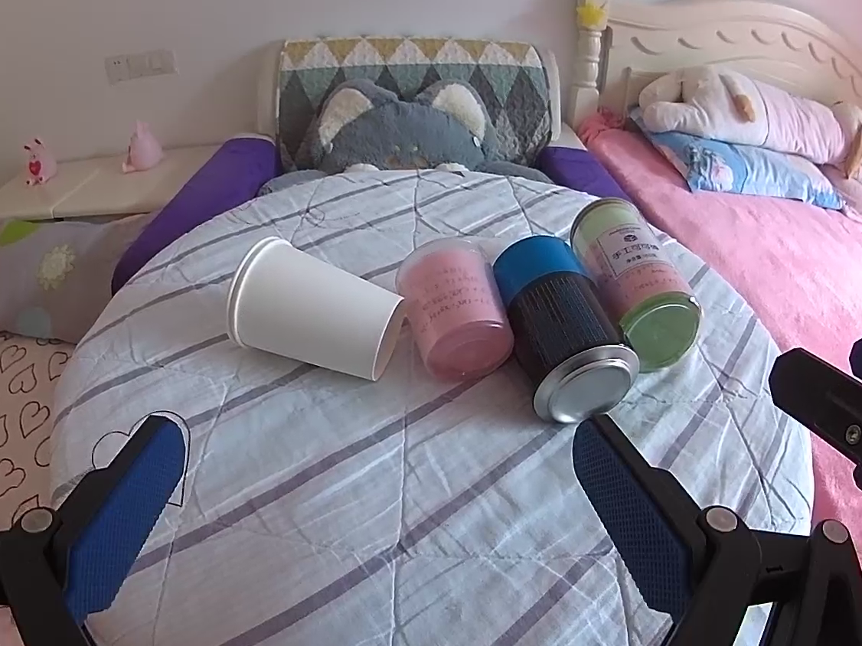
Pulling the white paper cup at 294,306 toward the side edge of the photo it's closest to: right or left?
left

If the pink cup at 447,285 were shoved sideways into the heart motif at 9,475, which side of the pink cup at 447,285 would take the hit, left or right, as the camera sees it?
left

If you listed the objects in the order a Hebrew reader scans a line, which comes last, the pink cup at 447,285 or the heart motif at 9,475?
the heart motif

